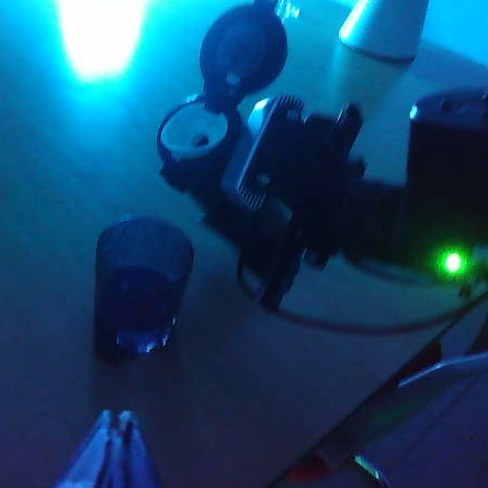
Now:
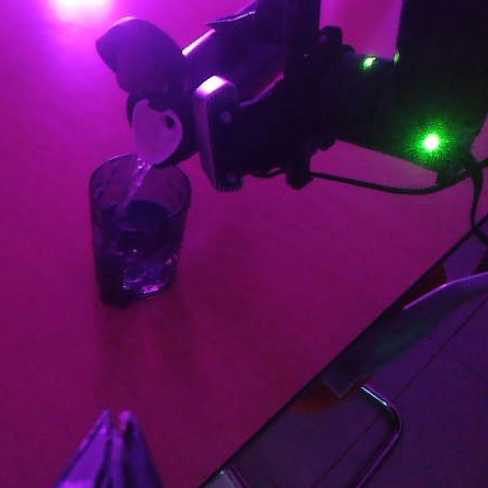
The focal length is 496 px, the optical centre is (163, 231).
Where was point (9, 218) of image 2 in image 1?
[15, 267]
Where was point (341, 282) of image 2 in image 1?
[336, 353]
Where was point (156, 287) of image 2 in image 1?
[152, 346]
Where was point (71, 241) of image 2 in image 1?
[73, 294]
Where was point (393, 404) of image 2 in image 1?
[385, 476]
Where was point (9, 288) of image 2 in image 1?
[8, 337]
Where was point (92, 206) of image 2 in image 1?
[98, 264]
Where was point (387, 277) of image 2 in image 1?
[381, 352]
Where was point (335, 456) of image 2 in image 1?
out of view
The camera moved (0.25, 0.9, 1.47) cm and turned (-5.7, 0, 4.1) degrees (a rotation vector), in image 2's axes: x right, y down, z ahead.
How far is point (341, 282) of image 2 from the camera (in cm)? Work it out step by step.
Same point in image 1: (336, 353)
Lens distortion: small
Without the rotation = (336, 353) rotated by (5.7, 0, -4.1) degrees = (339, 289)
Shift in y = 289 - 282 = 7 px, too small to triangulate
Depth ~ 45.7 cm
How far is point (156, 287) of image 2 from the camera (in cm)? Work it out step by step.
Same point in image 1: (152, 346)
Lens distortion: small
Without the rotation = (152, 346) rotated by (5.7, 0, -4.1) degrees = (159, 296)
Shift in y = 296 - 287 = 9 px, too small to triangulate
Depth ~ 42.1 cm
